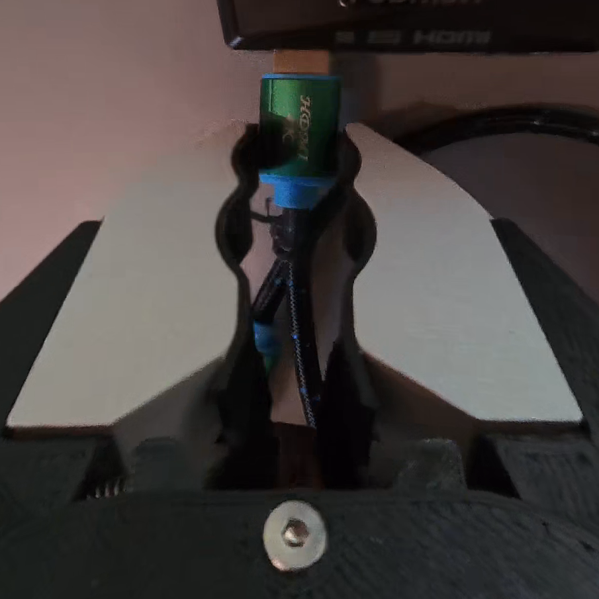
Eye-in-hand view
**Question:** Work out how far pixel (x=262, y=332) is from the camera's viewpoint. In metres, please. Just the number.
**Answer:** 0.155

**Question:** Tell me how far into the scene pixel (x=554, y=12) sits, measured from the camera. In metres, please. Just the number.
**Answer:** 0.110

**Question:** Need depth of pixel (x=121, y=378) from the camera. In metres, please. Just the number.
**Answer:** 0.072

